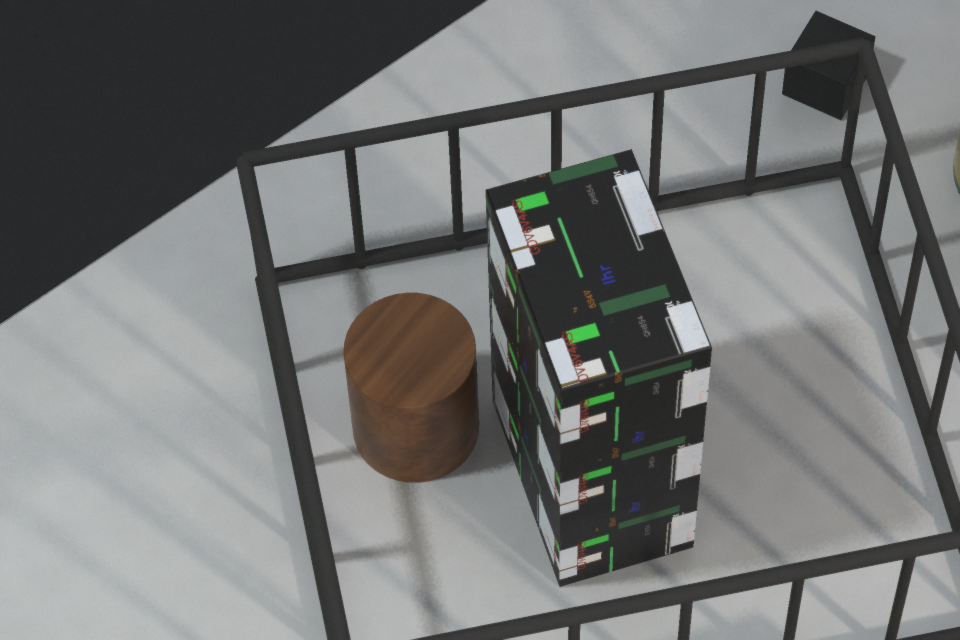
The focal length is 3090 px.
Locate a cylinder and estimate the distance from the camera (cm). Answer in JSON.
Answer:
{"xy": [412, 386], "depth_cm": 133.5}

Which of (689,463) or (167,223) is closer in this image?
(689,463)

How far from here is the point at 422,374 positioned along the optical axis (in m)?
1.34

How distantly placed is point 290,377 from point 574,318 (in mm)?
140

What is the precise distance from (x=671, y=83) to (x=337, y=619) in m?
0.29

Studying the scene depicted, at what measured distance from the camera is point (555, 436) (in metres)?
1.25

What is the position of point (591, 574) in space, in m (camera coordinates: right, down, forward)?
(0.049, 0.112, 1.363)

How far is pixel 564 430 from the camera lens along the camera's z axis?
123.6 cm

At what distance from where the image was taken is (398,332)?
1.35 m

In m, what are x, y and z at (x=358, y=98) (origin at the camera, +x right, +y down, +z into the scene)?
(-0.059, -0.107, 1.496)

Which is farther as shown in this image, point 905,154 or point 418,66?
point 418,66

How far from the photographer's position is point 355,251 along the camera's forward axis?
1.44 m

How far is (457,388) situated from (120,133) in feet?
1.38

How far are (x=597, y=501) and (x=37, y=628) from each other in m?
0.26

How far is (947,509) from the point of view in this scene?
1.37 m

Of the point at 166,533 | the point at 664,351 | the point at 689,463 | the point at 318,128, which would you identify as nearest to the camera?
the point at 664,351

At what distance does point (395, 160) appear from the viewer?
4.850 ft

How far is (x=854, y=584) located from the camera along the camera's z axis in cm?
136.3
